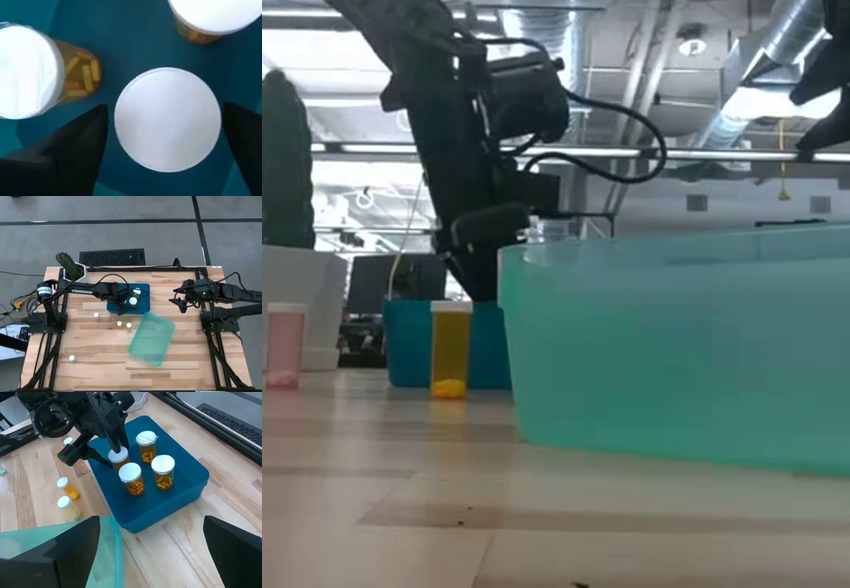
1. Guess how far the bottle @ (167,128) is from the lens. A rough figure will do.
About 9 cm
